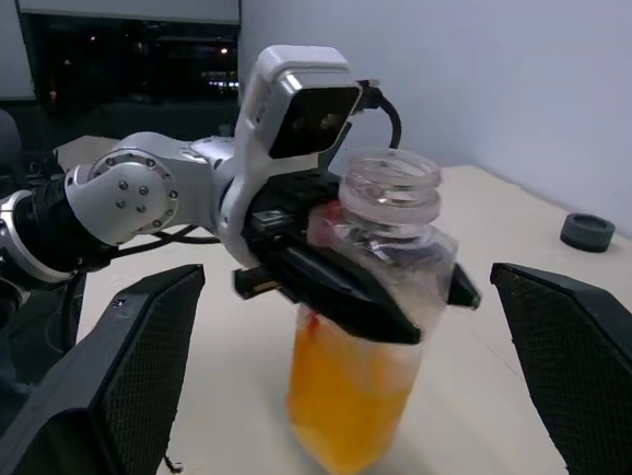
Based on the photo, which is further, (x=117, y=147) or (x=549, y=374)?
(x=117, y=147)

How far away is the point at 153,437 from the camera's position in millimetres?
71

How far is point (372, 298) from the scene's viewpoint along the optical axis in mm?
152

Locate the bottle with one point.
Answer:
[354,395]

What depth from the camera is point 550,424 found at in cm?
8.2

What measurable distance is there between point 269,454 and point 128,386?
0.277 metres

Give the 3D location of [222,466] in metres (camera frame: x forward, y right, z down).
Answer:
(0.295, -0.065, 0.159)

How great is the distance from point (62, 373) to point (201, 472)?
27.3 centimetres

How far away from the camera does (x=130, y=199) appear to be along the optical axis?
9.91 inches

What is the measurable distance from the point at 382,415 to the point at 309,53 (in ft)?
0.566

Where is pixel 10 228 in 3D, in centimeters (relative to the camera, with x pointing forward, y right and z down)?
(26.0, -19.0, -0.6)

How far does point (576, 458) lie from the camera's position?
0.074 metres

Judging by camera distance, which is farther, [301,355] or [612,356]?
[301,355]

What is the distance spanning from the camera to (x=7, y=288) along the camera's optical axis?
271mm

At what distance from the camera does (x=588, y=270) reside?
0.577 meters

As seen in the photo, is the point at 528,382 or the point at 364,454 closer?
the point at 528,382

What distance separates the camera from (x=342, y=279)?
164 millimetres

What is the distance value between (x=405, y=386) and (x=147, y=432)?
157mm
